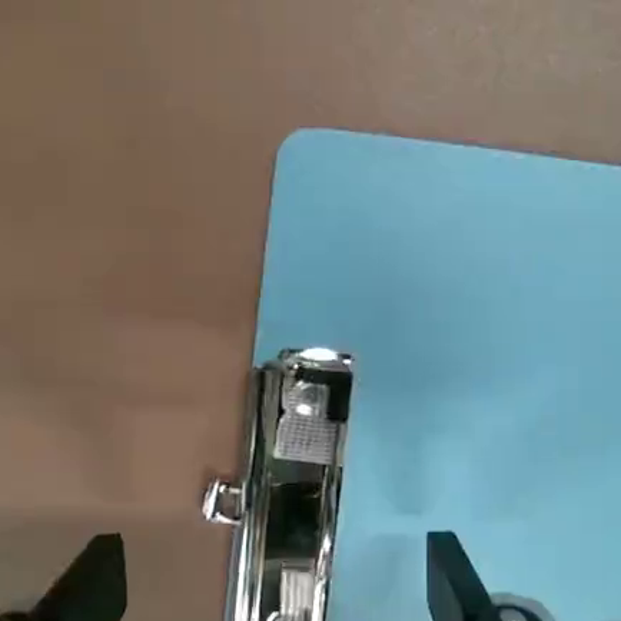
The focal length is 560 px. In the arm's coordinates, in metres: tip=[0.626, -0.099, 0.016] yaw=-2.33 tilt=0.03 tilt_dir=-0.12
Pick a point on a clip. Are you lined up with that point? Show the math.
Clip: pixel (295, 507)
Where the gripper would land: (280, 539)
Gap right in the picture ≈ 0.005 m
Gap up in the picture ≈ 0.010 m
Picture right, in the arm's axes = (cos(yaw), sin(yaw)) = (cos(-2.33), sin(-2.33)) = (-0.688, -0.725)
Picture up, in the arm's axes = (-sin(yaw), cos(yaw)) = (0.725, -0.688)
Move = gap right × picture right + gap up × picture up = 0.005 × (-0.688, -0.725) + 0.010 × (0.725, -0.688) = (0.004, -0.011) m
Goal = tip + move = (0.626, -0.099) + (0.004, -0.011) = (0.630, -0.110) m
Distance to move = √(0.004² + (-0.011)²) = 0.012 m
Lined up (within 0.02 m)? 0.012 < 0.02, so yes
